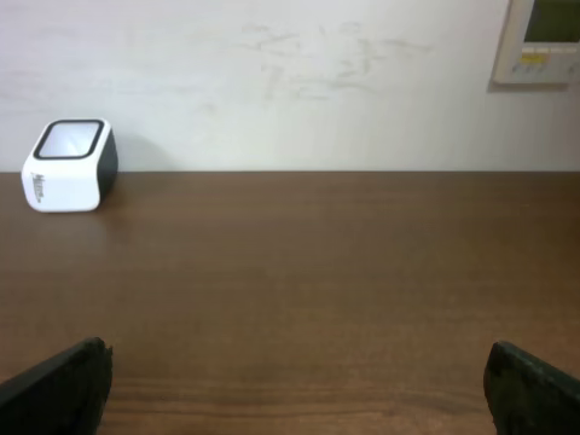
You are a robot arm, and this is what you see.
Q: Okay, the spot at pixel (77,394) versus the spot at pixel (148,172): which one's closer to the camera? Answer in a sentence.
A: When the spot at pixel (77,394) and the spot at pixel (148,172) are compared by distance to the camera, the closer is the spot at pixel (77,394).
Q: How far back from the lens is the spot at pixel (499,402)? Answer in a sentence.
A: The spot at pixel (499,402) sits 8.8 centimetres from the camera.
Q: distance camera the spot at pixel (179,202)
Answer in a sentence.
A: Measured from the camera, the spot at pixel (179,202) is 53.9 centimetres away.
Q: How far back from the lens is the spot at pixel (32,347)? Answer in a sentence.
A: The distance from the camera to the spot at pixel (32,347) comes out to 31.5 centimetres.
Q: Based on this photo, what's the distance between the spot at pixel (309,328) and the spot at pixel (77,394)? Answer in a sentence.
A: The estimated distance from the spot at pixel (77,394) to the spot at pixel (309,328) is 27.0 centimetres.
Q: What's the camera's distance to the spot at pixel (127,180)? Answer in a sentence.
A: The spot at pixel (127,180) is at a depth of 60.1 centimetres.
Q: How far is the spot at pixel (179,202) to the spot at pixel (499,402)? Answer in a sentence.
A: Taking depth into account, the spot at pixel (179,202) and the spot at pixel (499,402) are 49.7 centimetres apart.
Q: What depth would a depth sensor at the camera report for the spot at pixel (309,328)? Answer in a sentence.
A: The distance from the camera to the spot at pixel (309,328) is 33.8 centimetres.
